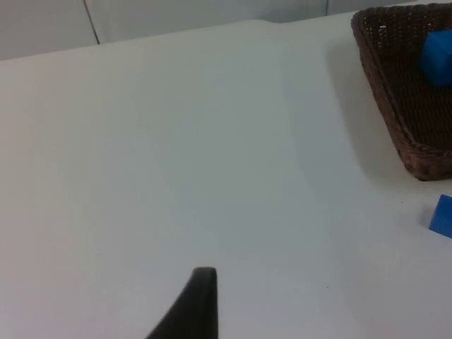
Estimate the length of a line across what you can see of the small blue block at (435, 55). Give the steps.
Physical size ~ 6.8 cm
Opposite edges: (435, 32), (435, 85)
Apparent size = 85 - 32 = 53 px
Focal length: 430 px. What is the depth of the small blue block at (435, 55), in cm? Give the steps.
Depth = focal length * physical size / apparent size = 430 * 6.8 / 53 = 55.2 cm
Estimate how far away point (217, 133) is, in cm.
57.4
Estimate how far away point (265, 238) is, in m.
0.46
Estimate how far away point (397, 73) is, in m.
0.61
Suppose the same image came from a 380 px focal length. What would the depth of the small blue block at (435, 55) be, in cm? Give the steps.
Depth = focal length * physical size / apparent size = 380 * 6.8 / 53 = 48.8 cm
